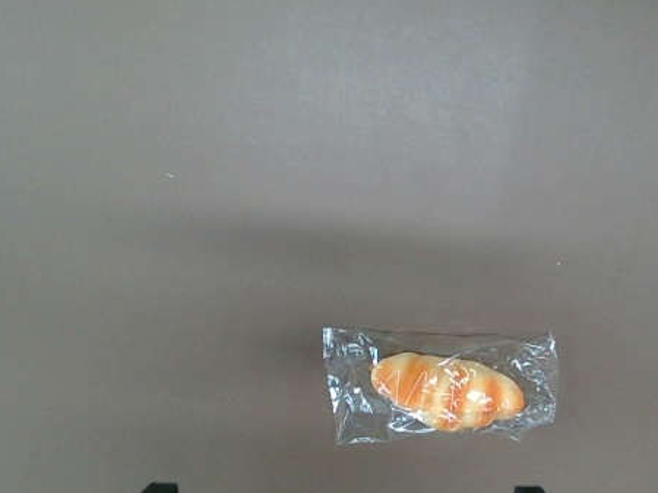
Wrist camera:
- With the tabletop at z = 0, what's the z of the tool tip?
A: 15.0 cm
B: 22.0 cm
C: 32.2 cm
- C
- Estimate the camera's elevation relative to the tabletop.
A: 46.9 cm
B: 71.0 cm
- A
